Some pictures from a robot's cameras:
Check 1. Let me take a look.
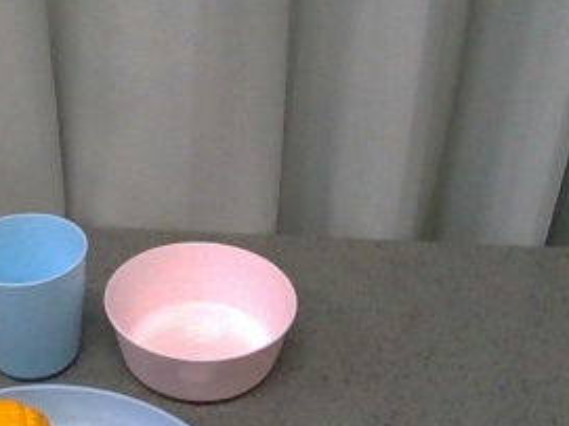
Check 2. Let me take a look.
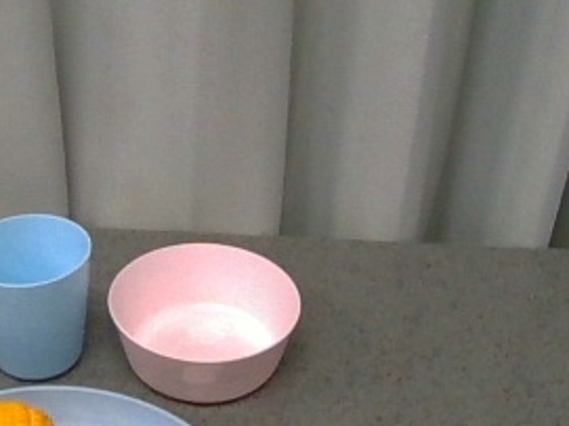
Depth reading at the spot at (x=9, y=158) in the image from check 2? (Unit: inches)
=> 24.6 in
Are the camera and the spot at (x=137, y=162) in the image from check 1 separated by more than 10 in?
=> yes
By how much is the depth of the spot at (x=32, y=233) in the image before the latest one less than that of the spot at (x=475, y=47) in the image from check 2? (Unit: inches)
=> 5.1 in
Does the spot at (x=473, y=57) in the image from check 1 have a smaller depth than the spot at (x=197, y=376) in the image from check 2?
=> no
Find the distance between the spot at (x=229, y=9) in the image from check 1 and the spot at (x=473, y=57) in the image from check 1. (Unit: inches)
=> 7.7 in
